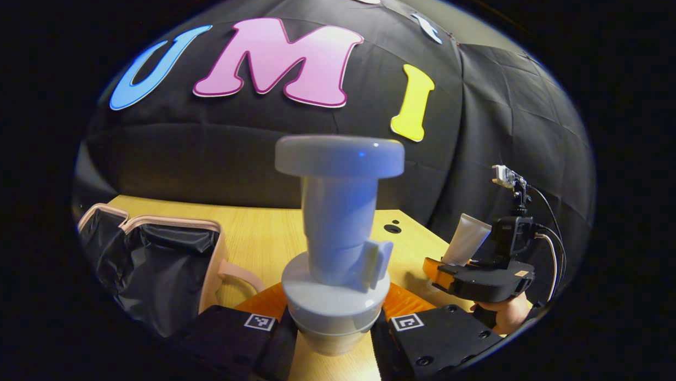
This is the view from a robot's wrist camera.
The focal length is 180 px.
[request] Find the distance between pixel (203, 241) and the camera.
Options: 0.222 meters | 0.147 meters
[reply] 0.222 meters
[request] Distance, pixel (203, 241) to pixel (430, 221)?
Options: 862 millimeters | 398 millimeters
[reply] 862 millimeters
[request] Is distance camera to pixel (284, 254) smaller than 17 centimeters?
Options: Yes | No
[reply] No
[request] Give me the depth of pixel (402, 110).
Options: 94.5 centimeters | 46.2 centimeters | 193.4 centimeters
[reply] 46.2 centimeters
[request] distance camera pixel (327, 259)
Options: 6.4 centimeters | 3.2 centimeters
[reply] 6.4 centimeters
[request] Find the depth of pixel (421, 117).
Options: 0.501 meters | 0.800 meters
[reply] 0.501 meters
